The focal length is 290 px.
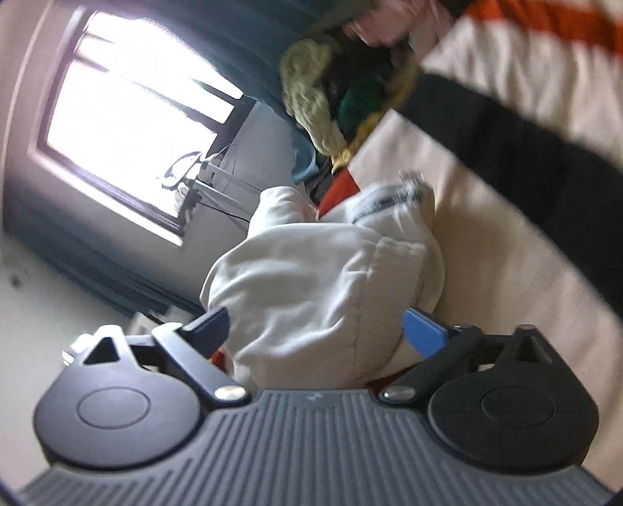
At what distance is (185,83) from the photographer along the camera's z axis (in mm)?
1343

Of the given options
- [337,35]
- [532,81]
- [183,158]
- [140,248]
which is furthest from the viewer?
[140,248]

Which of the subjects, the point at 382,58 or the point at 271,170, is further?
the point at 271,170

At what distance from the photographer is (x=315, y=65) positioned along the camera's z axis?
98.6cm

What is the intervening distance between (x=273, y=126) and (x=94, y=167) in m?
1.341

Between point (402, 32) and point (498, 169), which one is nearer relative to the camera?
point (498, 169)

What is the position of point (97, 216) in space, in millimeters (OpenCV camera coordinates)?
(-1548, -200, 1592)

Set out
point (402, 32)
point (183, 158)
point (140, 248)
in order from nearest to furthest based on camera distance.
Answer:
point (402, 32) → point (183, 158) → point (140, 248)

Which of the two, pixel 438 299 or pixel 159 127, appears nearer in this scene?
pixel 438 299

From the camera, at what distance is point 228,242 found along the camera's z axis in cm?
174.8

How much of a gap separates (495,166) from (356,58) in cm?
92.0

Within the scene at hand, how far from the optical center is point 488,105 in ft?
0.778

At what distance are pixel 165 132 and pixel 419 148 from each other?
168.5cm

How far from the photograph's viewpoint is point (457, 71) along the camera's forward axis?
29.1cm

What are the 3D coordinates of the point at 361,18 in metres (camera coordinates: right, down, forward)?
(0.170, -0.881, 0.851)

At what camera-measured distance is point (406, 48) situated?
2.602ft

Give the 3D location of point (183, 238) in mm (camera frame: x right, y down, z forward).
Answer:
(-878, -48, 1747)

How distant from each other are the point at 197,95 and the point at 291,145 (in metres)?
0.650

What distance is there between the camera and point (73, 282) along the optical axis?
1.682m

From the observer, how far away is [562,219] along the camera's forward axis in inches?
5.74

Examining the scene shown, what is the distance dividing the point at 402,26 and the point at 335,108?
0.405m

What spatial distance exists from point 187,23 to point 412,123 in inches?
53.87

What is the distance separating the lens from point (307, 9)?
3.376 feet
